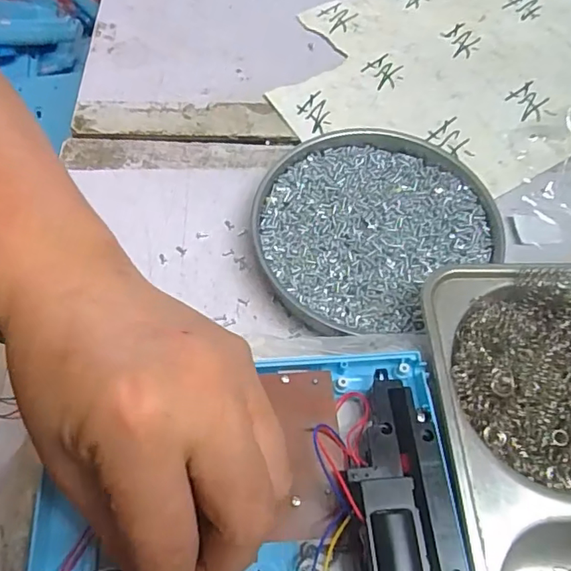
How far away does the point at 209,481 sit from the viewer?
6.27 inches

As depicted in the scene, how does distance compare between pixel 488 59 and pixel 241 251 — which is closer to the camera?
pixel 241 251

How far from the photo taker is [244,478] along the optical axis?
15.8 centimetres

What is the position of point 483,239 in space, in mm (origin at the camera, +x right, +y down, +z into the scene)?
(112, -26, 302)

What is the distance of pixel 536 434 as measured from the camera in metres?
0.232

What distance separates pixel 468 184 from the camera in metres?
0.318

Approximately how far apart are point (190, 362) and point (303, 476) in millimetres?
84

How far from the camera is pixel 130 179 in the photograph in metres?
0.333

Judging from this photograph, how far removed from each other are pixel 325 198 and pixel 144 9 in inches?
8.80

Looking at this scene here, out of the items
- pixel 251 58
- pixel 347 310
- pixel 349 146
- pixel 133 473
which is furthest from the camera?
pixel 251 58

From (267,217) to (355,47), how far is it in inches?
6.92

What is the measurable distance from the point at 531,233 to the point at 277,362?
193 mm

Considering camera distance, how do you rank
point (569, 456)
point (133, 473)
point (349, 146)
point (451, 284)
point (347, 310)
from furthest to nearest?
point (349, 146) > point (347, 310) > point (451, 284) > point (569, 456) > point (133, 473)

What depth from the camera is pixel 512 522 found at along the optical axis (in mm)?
212

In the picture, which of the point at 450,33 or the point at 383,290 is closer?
the point at 383,290

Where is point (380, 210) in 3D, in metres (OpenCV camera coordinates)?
(0.058, -0.045, 0.323)

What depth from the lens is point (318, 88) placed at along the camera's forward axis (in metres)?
0.370

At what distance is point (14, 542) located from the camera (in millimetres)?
200

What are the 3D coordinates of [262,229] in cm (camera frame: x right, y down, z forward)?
(-1.4, -3.3, 30.6)

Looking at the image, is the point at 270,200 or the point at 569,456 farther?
the point at 270,200

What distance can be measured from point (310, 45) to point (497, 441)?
1.011 ft

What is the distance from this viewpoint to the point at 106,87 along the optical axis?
0.365m

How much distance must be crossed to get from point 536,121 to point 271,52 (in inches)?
7.59
